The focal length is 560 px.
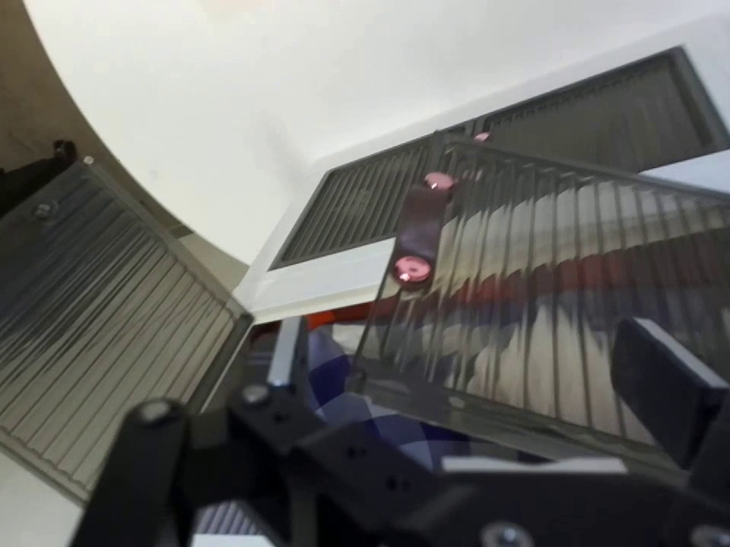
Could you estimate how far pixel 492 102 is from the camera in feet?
2.137

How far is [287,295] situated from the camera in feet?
1.703

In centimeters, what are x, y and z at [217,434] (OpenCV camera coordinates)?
(-3.0, 3.3, 11.2)

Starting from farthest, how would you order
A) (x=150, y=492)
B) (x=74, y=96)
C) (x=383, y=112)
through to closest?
(x=74, y=96), (x=383, y=112), (x=150, y=492)

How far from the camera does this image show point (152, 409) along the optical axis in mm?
107

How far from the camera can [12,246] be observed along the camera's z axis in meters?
0.369

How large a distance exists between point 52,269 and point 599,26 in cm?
57.4

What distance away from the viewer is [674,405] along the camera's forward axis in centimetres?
13.3

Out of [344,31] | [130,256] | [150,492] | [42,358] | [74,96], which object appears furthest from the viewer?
[74,96]

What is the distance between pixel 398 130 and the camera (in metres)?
0.724

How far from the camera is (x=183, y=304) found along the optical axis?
1.557ft

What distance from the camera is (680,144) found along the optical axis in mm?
406

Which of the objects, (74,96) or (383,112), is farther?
(74,96)

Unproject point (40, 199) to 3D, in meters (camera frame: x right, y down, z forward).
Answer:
(-0.233, -0.053, 0.396)

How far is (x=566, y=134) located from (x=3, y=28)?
1.880 m

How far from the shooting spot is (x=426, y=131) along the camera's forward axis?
2.231 feet

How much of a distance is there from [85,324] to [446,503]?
381mm

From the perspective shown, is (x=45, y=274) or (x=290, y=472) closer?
(x=290, y=472)

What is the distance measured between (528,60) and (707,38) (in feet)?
0.581

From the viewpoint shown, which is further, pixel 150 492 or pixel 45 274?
pixel 45 274

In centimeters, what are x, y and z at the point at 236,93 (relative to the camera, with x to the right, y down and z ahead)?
(-17.3, -24.3, 75.1)

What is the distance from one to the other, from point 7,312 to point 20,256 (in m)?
0.040

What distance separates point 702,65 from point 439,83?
28.5 cm
